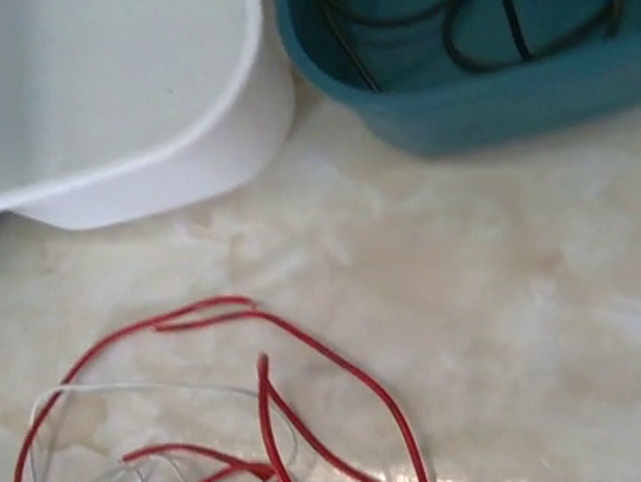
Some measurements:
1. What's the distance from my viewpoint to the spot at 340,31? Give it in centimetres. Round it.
29 centimetres
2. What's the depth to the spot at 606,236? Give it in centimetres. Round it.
25 centimetres
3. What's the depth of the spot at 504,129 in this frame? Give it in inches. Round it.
10 inches
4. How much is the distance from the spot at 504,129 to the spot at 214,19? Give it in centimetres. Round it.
16 centimetres
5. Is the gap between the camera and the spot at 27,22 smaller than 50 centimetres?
yes
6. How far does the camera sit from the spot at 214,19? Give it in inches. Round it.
13 inches
